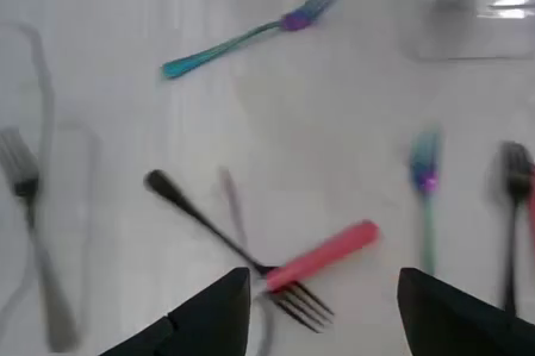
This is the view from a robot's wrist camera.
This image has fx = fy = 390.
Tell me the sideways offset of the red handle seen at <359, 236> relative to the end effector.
1.7 inches to the right

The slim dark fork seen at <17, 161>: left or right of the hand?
Left

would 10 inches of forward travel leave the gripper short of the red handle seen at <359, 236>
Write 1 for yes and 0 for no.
0

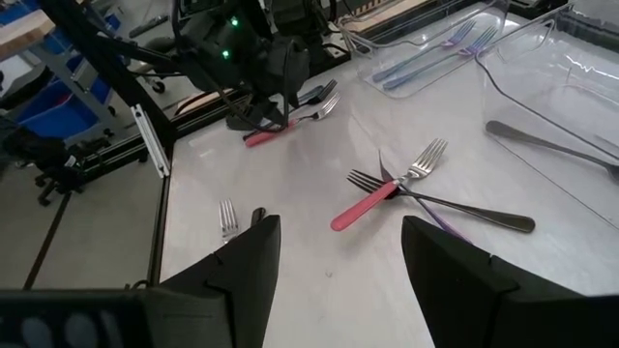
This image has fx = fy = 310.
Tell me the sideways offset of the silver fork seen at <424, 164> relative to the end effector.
5.5 inches to the right

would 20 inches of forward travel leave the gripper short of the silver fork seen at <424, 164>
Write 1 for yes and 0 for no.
0

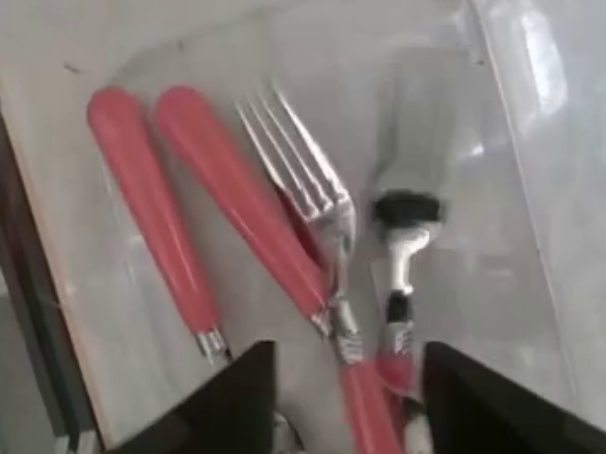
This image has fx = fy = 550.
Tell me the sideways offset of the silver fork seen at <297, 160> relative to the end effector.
0.5 inches to the left

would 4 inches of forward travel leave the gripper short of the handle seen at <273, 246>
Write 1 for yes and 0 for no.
0

